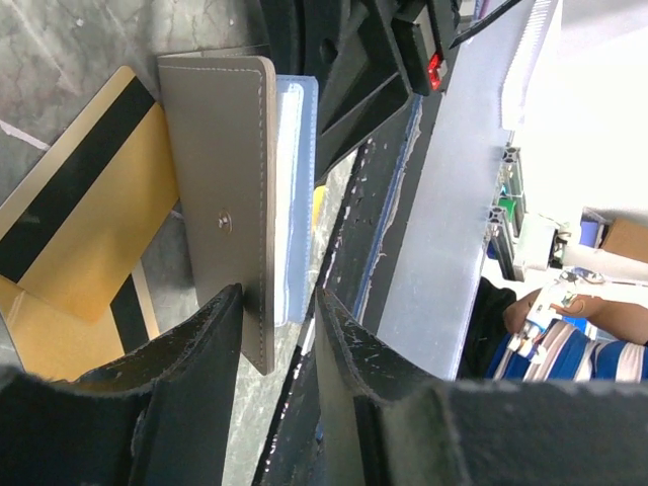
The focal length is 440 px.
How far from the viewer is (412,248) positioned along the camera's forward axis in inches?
17.95

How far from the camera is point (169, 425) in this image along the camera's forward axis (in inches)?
2.39

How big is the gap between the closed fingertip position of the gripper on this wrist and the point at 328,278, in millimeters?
173

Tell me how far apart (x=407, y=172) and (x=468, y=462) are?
38.7 cm

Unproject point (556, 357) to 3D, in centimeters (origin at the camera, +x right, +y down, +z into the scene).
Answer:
(48.7, 24.2, 94.4)

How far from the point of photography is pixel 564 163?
5.975 ft

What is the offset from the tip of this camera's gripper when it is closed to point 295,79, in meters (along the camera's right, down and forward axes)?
(0.006, -0.074, 0.001)

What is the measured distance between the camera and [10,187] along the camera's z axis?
131 millimetres

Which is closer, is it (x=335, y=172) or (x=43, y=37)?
(x=43, y=37)

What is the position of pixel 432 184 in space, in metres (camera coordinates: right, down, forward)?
(0.116, -0.062, 0.478)

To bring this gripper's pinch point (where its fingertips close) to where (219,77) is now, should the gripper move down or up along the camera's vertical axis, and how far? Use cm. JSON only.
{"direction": "up", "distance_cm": 7.1}

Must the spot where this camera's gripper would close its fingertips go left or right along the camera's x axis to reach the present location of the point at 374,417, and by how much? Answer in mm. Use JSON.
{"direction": "right", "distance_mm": 21}

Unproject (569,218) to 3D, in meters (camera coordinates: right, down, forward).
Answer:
(1.263, -0.128, 2.327)

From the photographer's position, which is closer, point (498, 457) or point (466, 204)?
point (498, 457)

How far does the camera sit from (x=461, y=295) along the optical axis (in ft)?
2.299

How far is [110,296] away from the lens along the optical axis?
0.552 feet

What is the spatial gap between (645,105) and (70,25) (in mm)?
1629

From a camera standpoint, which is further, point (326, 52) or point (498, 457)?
point (326, 52)

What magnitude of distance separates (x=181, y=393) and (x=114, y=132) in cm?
12.6

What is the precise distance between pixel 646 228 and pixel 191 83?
2.617 metres

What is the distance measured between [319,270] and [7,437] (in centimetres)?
27.9

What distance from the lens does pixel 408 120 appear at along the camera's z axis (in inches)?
15.64

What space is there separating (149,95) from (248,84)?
0.065 meters

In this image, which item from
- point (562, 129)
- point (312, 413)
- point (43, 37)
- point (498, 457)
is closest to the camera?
point (498, 457)

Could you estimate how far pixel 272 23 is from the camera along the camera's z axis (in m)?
0.182

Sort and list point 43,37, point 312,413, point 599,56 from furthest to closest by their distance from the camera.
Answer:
point 599,56 → point 312,413 → point 43,37

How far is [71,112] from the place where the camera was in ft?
0.472
